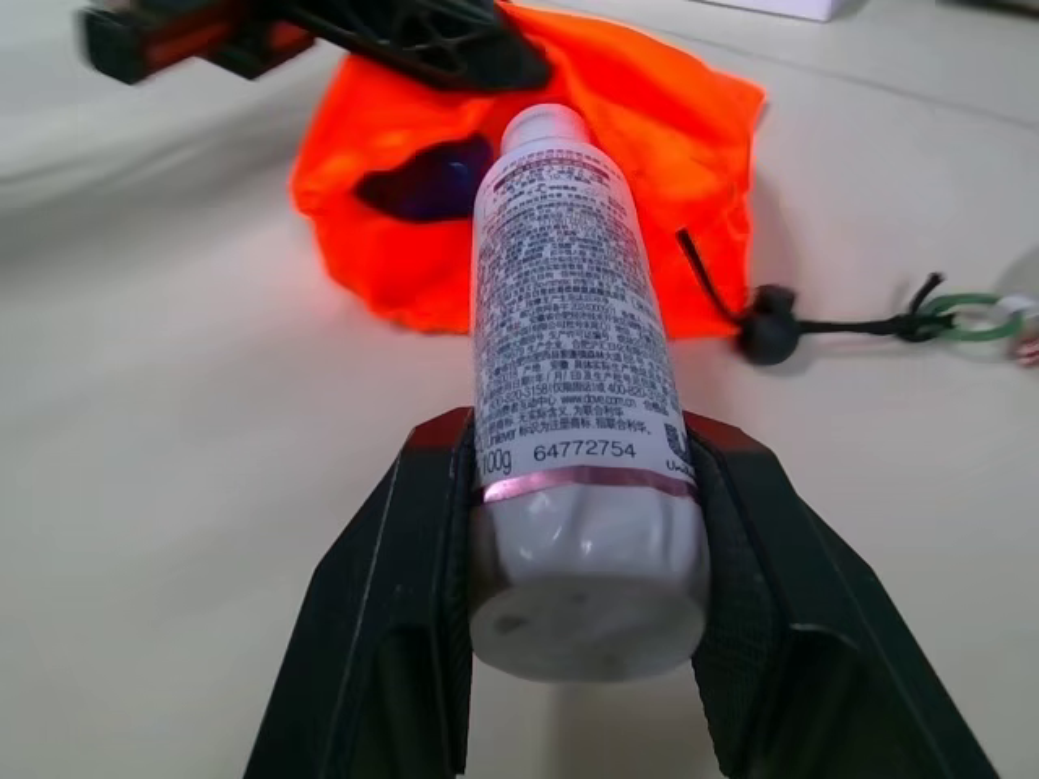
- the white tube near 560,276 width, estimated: 27 millimeters
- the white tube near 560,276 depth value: 95 millimeters
